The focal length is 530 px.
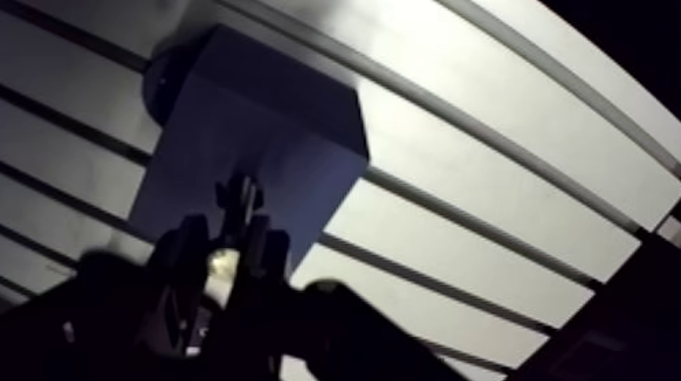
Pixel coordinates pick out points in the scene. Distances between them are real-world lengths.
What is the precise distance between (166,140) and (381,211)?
0.461 feet

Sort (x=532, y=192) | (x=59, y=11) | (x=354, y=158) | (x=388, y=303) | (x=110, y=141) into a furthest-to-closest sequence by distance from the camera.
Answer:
(x=388, y=303), (x=532, y=192), (x=110, y=141), (x=59, y=11), (x=354, y=158)

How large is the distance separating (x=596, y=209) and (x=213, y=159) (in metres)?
0.241

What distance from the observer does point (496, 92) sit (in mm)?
257

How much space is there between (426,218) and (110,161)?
0.181 meters

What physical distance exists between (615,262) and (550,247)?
0.195 feet

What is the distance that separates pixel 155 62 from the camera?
0.764 ft

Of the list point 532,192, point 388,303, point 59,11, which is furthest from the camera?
point 388,303

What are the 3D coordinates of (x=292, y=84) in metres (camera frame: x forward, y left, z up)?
(0.217, 0.020, 0.044)

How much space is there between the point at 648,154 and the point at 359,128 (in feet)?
0.627

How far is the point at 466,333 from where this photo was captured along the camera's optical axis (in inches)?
13.87

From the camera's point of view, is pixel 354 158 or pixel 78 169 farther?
pixel 78 169

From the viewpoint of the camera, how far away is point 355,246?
31.4cm

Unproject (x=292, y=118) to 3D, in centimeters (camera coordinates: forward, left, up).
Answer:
(18.9, 1.7, 2.6)

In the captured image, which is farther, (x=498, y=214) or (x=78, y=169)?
(x=498, y=214)

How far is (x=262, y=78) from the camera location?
20.3cm

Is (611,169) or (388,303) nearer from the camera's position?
(611,169)

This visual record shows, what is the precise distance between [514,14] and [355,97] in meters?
0.089

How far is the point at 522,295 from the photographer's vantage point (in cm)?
33.5

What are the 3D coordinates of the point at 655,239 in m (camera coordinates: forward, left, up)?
(1.596, -1.106, -0.173)

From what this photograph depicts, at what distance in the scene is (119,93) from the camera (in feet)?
0.816

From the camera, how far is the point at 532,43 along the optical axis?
0.245 m

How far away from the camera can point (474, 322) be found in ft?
1.139
